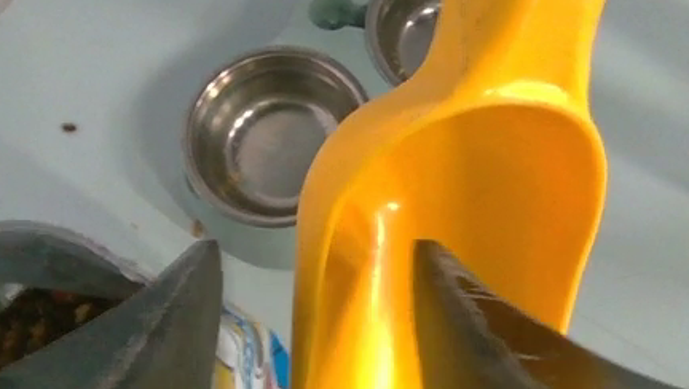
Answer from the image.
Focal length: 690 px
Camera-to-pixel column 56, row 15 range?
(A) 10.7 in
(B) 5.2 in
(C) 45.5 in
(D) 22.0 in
D

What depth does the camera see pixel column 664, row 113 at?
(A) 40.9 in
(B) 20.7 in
B

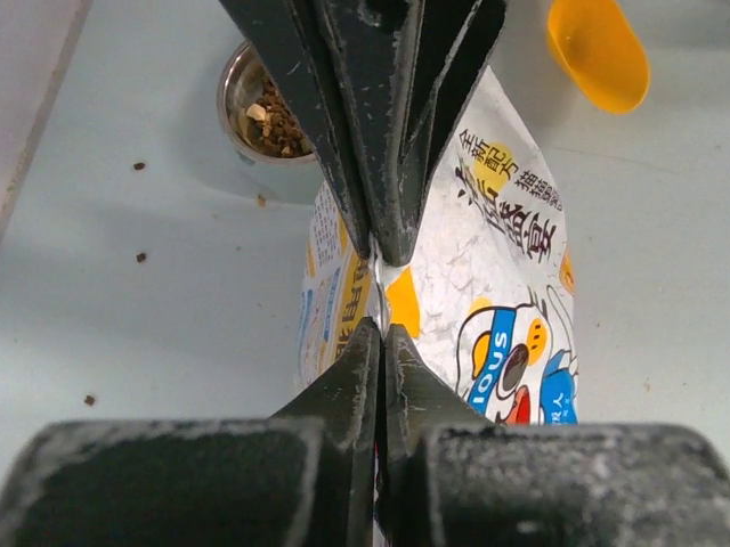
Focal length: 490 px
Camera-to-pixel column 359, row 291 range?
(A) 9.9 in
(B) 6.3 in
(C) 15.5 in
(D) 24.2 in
B

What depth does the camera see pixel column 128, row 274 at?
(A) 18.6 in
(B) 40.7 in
A

